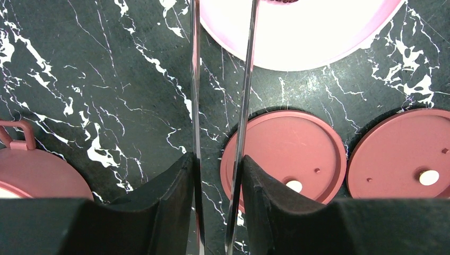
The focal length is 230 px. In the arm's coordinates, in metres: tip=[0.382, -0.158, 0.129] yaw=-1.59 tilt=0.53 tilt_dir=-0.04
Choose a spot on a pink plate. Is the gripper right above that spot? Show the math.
Pink plate: pixel (311, 31)
Going straight down, the gripper lands at: (217, 111)
Offset right in the image ~ 0.089 m
Offset up in the image ~ 0.081 m
Image right, in the arm's axes = (cos(yaw), sin(yaw)) = (cos(-1.59), sin(-1.59)) = (-0.019, -1.000)
Image up, in the arm's axes = (-sin(yaw), cos(yaw)) = (1.000, -0.019)
Move = offset right * image right + offset up * image up = 0.089 * (-0.019, -1.000) + 0.081 * (1.000, -0.019) = (0.079, -0.091) m
New position = tip + move = (0.382, -0.158) + (0.079, -0.091) = (0.461, -0.249) m
Length of the move = sqrt(0.079**2 + (-0.091)**2) = 0.121 m
Lined up (within 0.02 m)? 0.121 >= 0.02, so no
